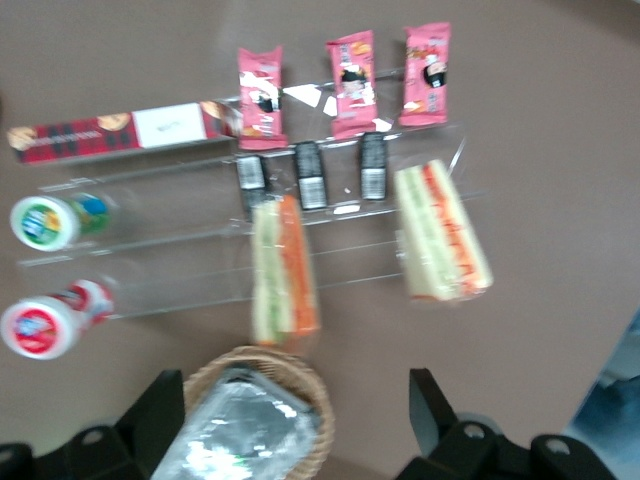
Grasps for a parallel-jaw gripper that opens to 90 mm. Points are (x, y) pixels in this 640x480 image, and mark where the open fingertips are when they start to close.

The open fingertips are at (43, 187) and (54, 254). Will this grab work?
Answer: Yes

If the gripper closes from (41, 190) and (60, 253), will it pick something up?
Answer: Yes

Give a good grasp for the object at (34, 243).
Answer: [[49, 186], [69, 255]]

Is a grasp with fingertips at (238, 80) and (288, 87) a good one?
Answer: Yes

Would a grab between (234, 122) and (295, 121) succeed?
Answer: No

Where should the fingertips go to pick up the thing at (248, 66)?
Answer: [[234, 85], [292, 85]]

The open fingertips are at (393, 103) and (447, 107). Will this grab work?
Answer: Yes

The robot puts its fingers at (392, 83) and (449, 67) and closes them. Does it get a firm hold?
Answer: Yes

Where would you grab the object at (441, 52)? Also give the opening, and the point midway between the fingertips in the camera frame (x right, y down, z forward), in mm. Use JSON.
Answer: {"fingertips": [[388, 82], [451, 77]], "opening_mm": 81, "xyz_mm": [123, -207, 493]}

